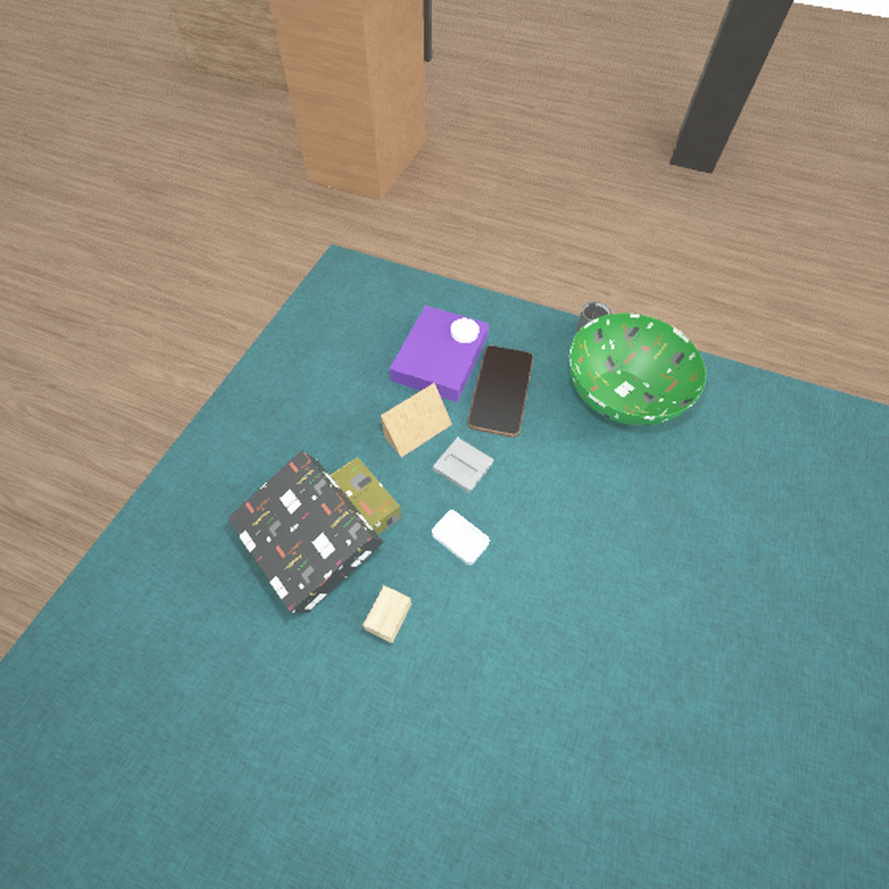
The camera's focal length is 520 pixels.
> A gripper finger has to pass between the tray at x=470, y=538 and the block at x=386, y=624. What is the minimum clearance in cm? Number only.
8.1
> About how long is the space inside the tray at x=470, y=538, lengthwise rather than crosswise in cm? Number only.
6.1
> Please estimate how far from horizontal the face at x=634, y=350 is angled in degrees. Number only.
45
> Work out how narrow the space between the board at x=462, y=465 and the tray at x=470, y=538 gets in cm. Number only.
3.7
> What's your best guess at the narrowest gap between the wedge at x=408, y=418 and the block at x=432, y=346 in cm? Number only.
1.8
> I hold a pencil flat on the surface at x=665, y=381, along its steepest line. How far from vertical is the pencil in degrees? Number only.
49
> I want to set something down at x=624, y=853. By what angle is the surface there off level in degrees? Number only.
0
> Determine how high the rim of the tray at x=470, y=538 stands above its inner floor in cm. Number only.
0.8
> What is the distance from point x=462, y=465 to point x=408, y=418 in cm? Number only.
10.0
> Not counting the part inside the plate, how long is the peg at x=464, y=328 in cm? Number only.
0.9
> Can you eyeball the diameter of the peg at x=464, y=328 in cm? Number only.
4.3
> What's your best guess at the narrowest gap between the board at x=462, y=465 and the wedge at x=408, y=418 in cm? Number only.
2.6
